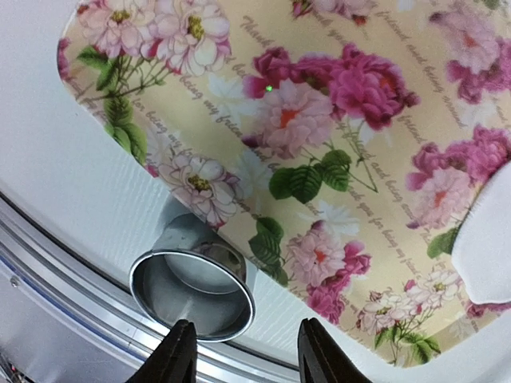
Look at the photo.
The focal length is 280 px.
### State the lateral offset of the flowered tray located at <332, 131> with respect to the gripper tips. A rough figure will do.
right by 0.03 metres

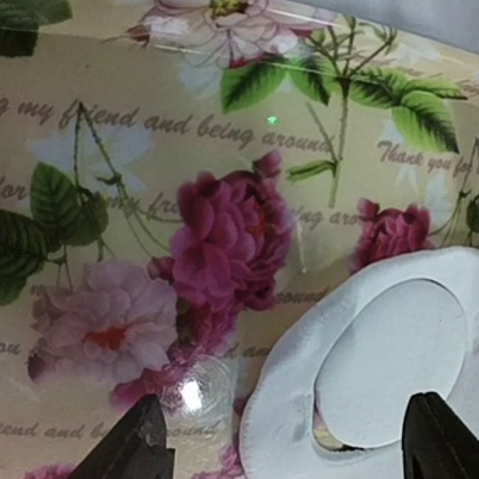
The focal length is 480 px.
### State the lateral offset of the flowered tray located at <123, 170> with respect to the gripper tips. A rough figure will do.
left by 0.03 metres

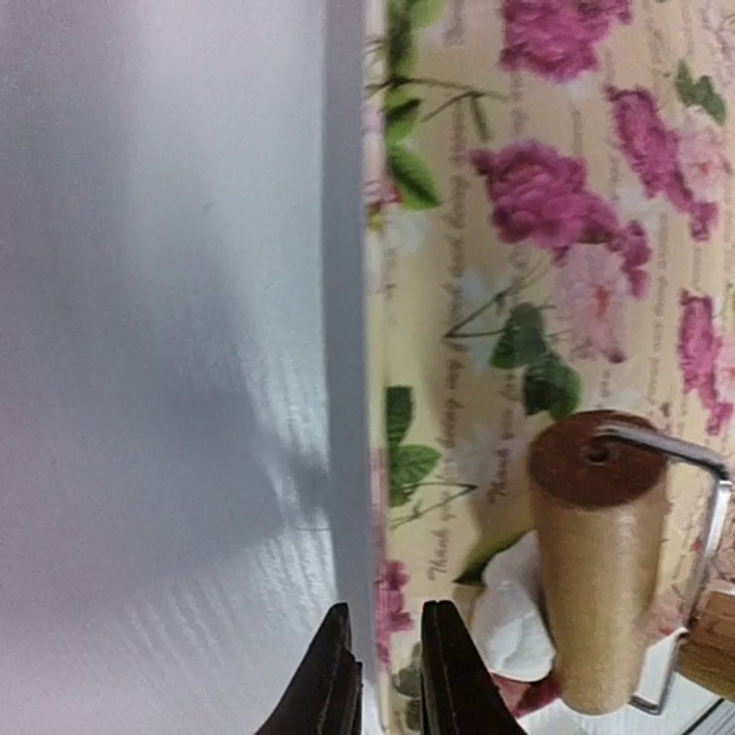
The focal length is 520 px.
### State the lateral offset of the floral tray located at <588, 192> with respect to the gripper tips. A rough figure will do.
right by 0.05 metres

